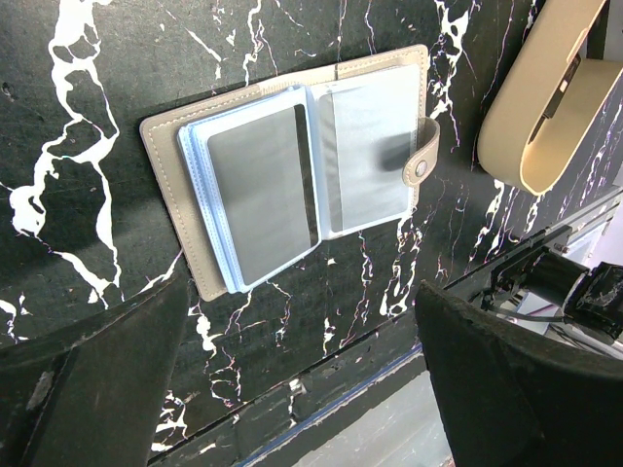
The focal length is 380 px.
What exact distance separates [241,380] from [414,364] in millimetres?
242

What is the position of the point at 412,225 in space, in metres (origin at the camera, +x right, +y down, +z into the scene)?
(0.088, -0.009, 0.311)

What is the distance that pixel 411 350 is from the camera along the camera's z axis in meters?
0.420

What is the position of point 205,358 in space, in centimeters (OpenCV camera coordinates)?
(-6.2, 7.6, 23.8)

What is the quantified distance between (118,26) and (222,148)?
5.7 centimetres

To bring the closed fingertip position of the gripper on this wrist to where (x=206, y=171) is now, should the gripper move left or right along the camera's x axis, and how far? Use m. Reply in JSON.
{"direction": "left", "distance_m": 0.041}

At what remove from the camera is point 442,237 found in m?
0.350

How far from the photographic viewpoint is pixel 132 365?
0.335ft

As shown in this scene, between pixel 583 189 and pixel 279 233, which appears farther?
pixel 583 189

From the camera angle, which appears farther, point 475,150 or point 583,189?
point 583,189

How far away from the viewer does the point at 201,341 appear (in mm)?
229

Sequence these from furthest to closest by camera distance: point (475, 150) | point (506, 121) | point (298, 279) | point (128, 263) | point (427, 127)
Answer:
point (475, 150) → point (506, 121) → point (298, 279) → point (427, 127) → point (128, 263)

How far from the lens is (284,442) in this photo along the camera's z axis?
1.108ft

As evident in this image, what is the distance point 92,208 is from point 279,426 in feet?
0.832

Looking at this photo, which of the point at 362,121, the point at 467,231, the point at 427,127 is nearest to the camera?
the point at 362,121

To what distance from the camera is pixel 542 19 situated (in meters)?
0.275

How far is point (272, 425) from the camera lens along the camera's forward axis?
32.0cm

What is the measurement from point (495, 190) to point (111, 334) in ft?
1.228

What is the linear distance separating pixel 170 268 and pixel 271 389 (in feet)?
0.490

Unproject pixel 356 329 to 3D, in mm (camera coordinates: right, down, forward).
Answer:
(45, 80, 330)

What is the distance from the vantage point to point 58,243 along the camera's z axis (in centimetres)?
15.8

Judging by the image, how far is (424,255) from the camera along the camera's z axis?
1.131 feet

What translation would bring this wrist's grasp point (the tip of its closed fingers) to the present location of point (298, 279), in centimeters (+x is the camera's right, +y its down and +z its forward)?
(-0.2, 1.0, 10.7)

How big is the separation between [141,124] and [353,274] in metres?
0.189

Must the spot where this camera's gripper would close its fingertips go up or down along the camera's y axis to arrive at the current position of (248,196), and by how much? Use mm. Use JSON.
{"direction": "up", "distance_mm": 38}

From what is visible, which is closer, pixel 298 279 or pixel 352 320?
pixel 298 279

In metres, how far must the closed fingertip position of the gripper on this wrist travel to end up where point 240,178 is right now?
0.060
